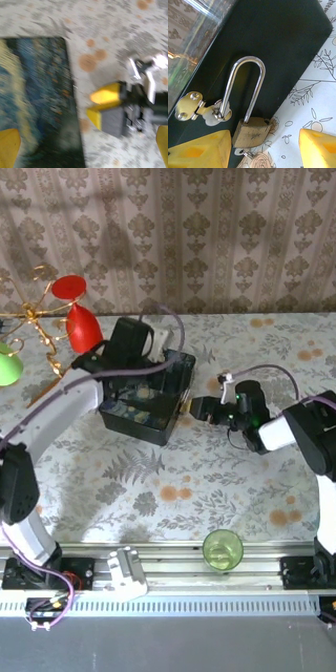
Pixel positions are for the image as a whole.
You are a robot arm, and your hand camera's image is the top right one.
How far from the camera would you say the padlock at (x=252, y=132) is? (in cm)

Approximately 11.6 cm

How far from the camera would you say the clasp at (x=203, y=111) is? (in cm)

Approximately 9.7 cm

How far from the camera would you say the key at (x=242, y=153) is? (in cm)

Approximately 13.7 cm

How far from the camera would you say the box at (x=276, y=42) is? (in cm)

Approximately 10.2 cm

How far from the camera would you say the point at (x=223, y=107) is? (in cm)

Approximately 10.0 cm

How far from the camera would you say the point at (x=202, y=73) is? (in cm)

Approximately 8.9 cm

